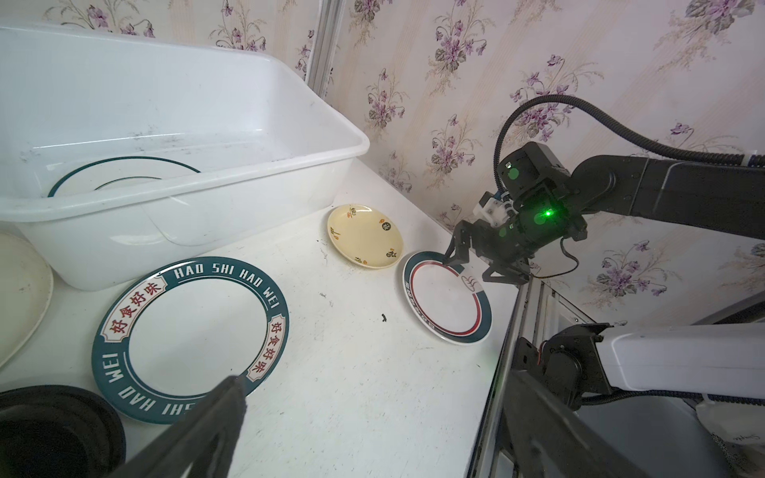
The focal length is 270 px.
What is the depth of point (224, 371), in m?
0.29
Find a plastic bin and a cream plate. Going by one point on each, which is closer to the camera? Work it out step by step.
Plastic bin: at (102, 96), depth ~ 39.9 cm
Cream plate: at (365, 236), depth ~ 52.1 cm
Comparison: 39.9 < 52.1
Closer to the camera: plastic bin
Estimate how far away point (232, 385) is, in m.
0.09
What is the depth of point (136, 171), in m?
0.40
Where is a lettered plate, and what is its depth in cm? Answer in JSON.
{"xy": [197, 324], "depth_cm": 31.0}
